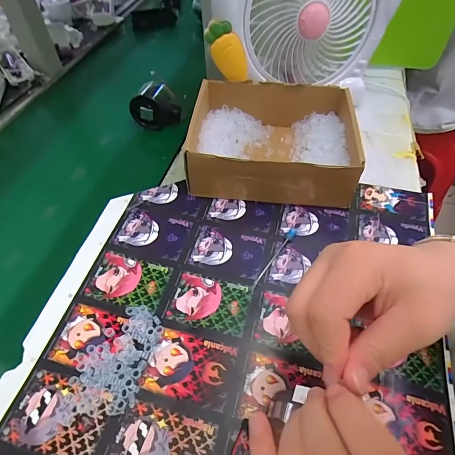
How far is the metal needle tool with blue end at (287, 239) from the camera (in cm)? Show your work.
Edge pixels: (296, 229), (251, 287)
True size ≈ 8.3 cm
Apparent size = √((296 − 251)² + (287 − 229)²) = 73 px
Focal length ≈ 340 px
Depth = focal length × true size ÷ apparent size = 340 × 8.3 ÷ 73 = 38.7 cm
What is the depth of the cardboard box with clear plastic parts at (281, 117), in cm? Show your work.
Edge pixels: (183, 143), (364, 157)
True size ≈ 24.6 cm
Apparent size = √((364 − 183)² + (157 − 143)²) = 182 px
Depth = focal length × true size ÷ apparent size = 340 × 24.6 ÷ 182 = 46.0 cm
